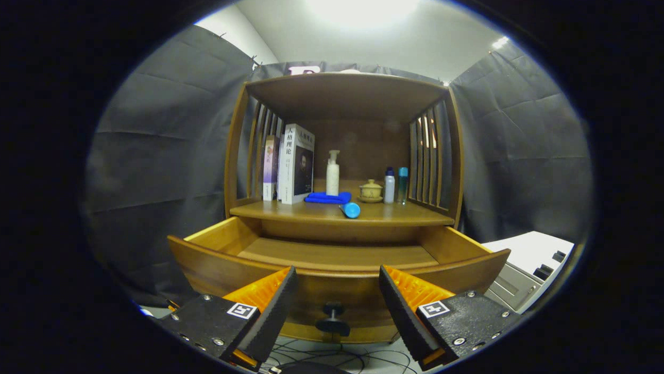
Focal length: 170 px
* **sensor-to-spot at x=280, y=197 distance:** 21.3 inches
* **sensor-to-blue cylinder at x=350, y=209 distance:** 13.8 inches
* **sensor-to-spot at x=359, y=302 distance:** 5.3 inches
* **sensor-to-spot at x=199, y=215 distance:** 29.1 inches
